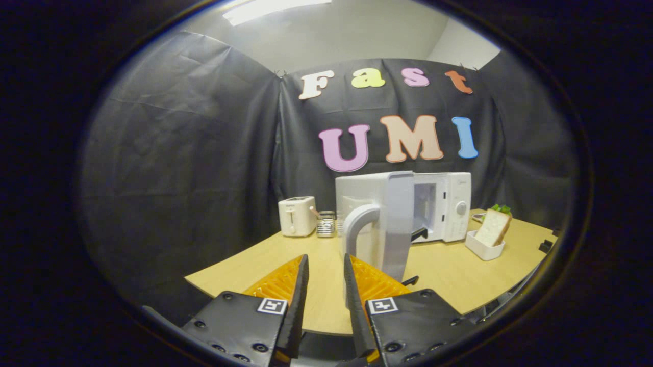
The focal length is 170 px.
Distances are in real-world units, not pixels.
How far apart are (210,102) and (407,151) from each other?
3.617 ft

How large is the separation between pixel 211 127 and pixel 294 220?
0.642 meters

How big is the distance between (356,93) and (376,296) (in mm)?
1185

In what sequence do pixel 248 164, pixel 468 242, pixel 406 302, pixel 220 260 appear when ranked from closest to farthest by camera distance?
1. pixel 406 302
2. pixel 468 242
3. pixel 220 260
4. pixel 248 164

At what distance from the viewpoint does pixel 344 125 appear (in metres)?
0.965

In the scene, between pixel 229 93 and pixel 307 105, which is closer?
pixel 229 93

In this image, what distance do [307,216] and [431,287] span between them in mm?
538

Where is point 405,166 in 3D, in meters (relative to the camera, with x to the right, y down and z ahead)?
(0.423, -0.155, 0.880)

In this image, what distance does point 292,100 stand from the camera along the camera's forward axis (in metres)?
1.068

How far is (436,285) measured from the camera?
23.9 centimetres

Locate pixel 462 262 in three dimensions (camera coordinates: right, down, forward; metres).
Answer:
(0.337, 0.213, 0.287)

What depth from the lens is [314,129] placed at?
3.392ft

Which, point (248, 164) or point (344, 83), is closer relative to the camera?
point (248, 164)

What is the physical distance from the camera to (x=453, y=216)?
40.2 centimetres

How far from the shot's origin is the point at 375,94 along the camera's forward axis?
893 millimetres

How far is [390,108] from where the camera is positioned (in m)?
0.869

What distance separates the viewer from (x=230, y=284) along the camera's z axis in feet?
0.956

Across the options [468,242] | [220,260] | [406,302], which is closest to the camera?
[406,302]

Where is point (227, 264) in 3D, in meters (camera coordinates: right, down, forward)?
(-0.322, 0.266, 0.395)

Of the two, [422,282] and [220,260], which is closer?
[422,282]

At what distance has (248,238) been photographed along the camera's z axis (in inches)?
31.56

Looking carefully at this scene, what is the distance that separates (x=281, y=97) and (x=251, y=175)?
765 mm

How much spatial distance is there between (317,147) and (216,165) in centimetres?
62.3
